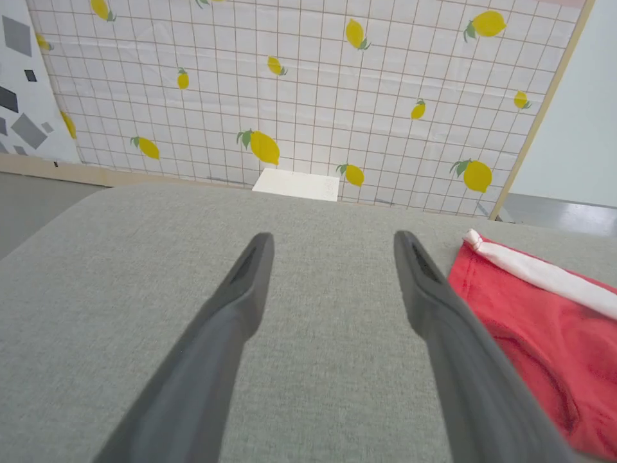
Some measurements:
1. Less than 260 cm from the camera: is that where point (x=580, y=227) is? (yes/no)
yes
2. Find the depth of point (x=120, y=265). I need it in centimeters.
roughly 28.4 cm
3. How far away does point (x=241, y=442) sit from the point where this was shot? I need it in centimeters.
roughly 17.4 cm
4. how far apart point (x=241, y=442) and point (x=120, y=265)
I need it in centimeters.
roughly 19.0 cm
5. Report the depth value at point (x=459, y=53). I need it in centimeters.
roughly 67.7 cm
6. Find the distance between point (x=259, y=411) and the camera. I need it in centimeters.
roughly 18.6 cm
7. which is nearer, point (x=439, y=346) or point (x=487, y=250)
point (x=439, y=346)
